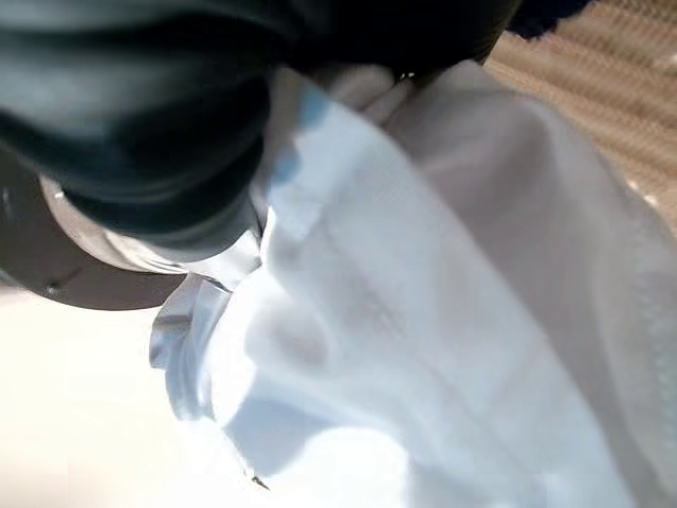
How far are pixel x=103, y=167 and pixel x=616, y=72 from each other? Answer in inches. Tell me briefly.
Roughly 16.3 inches.

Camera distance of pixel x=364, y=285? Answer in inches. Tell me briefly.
Looks like 3.0 inches.

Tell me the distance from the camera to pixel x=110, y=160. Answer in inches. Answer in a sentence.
I'd estimate 2.3 inches.

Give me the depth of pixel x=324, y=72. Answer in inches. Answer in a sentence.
It's about 2.9 inches away.

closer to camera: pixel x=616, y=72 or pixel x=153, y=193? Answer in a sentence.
Pixel x=153, y=193 is nearer.

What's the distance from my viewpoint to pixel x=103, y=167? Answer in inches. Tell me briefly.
2.4 inches or so.

